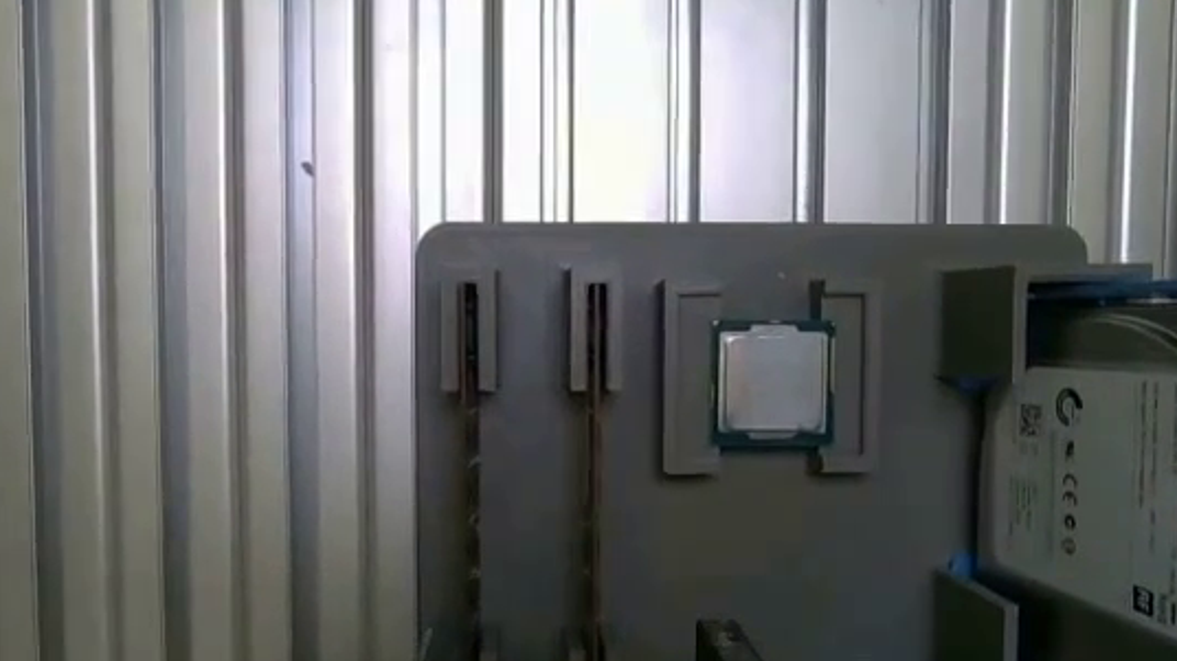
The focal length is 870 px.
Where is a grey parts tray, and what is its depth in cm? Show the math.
Position in the image: (815, 545)
Opposite edges: (418, 540), (969, 540)
Apparent span = 969 - 418 = 551 px
True span ≈ 17.1 cm
Depth = focal length · true span / apparent span = 870 · 17.1 / 551 = 27.0 cm
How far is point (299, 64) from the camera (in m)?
0.27
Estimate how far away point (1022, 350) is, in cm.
22.8
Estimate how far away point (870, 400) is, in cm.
25.6
